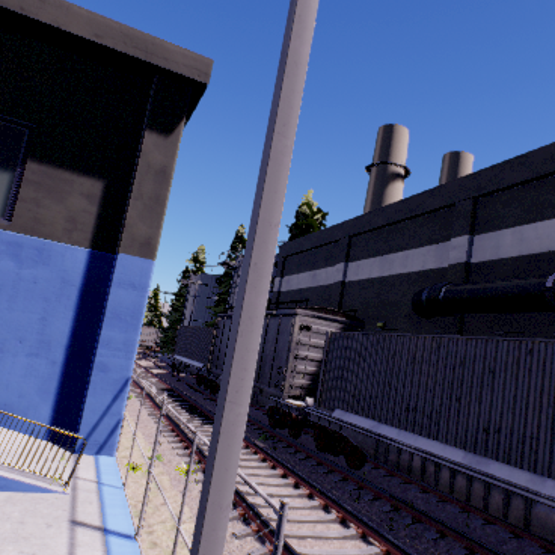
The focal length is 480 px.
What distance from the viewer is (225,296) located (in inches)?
2218

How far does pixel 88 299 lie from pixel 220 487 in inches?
412

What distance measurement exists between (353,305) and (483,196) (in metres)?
8.95

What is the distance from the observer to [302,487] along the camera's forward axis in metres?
11.7

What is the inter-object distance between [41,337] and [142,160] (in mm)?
5185

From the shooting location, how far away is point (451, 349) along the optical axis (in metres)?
10.9

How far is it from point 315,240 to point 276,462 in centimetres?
1840

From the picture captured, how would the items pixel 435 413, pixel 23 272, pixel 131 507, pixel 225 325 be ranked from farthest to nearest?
pixel 225 325 > pixel 23 272 > pixel 435 413 > pixel 131 507

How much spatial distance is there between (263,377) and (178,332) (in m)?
22.3

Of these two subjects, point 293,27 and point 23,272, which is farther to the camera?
point 23,272

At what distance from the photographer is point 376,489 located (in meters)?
12.0

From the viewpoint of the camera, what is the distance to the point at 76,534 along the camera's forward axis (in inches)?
286

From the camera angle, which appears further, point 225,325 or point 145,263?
point 225,325

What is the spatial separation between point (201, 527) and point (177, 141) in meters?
11.7

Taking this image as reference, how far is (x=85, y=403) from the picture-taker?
39.1 ft

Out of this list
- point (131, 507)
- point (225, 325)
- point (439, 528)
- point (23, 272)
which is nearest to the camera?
point (131, 507)

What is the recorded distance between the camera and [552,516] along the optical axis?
7748 millimetres

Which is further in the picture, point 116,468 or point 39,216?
point 39,216

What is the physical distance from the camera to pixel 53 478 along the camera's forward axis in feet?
28.3

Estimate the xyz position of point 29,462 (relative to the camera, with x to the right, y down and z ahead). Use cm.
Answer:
(-501, 375, 984)

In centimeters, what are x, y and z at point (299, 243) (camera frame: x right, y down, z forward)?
(149, -222, 3215)

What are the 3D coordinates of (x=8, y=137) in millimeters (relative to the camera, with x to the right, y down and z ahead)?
(-6737, -3483, 12362)

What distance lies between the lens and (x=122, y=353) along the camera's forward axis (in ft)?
40.5
